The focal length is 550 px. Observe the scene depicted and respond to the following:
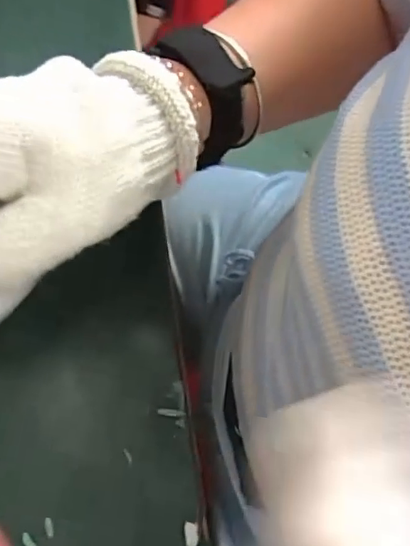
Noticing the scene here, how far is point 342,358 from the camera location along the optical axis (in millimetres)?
202

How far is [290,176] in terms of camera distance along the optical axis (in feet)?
1.708

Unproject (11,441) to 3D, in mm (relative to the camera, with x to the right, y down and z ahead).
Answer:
(-104, 90, 281)

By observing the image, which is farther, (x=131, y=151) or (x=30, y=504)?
(x=30, y=504)

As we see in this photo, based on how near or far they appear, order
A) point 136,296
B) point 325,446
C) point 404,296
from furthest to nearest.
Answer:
point 136,296 → point 325,446 → point 404,296

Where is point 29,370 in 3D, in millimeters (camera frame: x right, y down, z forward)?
(-99, 54, 294)

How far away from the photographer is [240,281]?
42.4 centimetres

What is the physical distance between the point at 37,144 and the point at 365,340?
0.439 feet

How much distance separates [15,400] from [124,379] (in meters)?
0.061

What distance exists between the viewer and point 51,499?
274 mm

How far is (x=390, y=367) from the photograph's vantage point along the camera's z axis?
18.7 centimetres

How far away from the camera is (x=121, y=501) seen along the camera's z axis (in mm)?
278

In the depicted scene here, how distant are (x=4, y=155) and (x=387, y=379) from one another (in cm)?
15.1

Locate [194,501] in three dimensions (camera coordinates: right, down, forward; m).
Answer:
(-0.007, 0.116, 0.281)

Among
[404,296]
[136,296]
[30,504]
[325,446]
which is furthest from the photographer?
[136,296]

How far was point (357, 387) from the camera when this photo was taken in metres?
0.196

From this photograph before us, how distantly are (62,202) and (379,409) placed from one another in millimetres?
131

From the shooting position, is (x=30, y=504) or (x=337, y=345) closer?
(x=337, y=345)

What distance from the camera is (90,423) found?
0.290m

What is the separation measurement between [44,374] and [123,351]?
0.045 metres

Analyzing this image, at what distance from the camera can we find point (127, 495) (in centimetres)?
27.9

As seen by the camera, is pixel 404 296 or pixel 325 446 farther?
pixel 325 446
